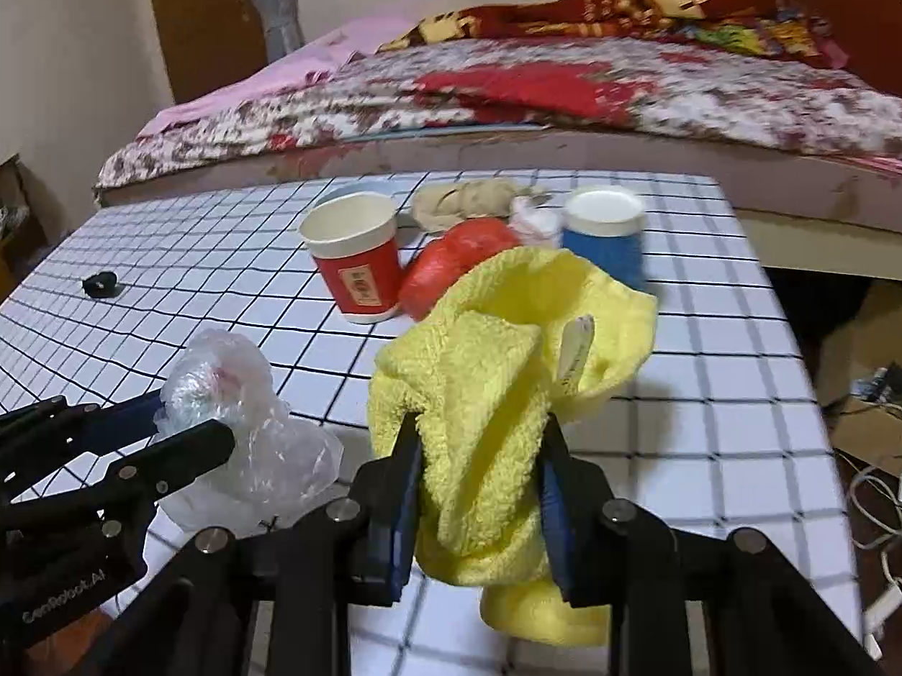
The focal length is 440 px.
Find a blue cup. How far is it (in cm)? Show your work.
Pixel: (601, 216)
Edge pixels: (562, 237), (641, 238)
Span in pixels = √((641 − 562)² + (238 − 237)²) = 79 px
Physical span ≈ 4.6 cm
Distance = focal length × physical span / span in pixels = 440 × 4.6 / 79 = 25.6 cm
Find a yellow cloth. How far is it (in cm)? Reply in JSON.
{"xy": [477, 365], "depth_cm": 11.3}
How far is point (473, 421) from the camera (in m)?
0.102
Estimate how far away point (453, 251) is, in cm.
30.5
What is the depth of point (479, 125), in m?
0.549
